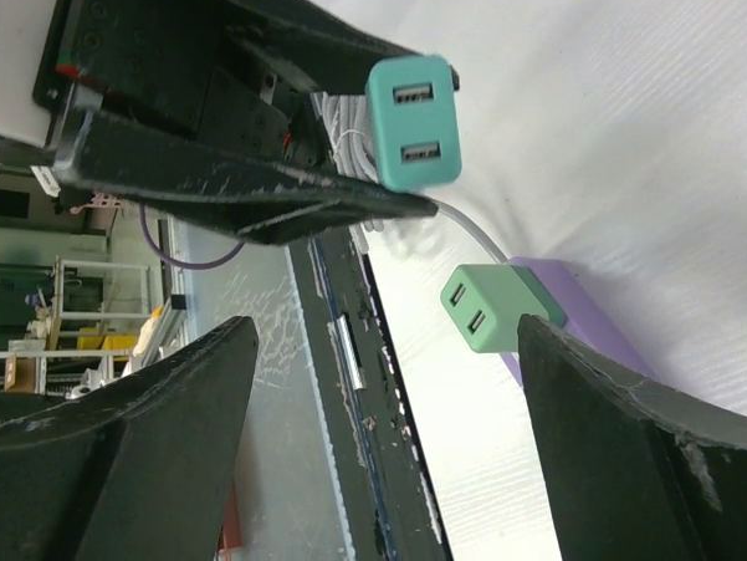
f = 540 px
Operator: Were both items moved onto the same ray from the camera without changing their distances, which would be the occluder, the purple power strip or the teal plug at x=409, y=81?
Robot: the teal plug
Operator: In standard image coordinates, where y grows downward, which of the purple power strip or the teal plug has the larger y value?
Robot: the purple power strip
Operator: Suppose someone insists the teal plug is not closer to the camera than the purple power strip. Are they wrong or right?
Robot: wrong
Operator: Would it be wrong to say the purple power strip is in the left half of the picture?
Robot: yes
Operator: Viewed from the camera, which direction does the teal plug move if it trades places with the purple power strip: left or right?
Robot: right
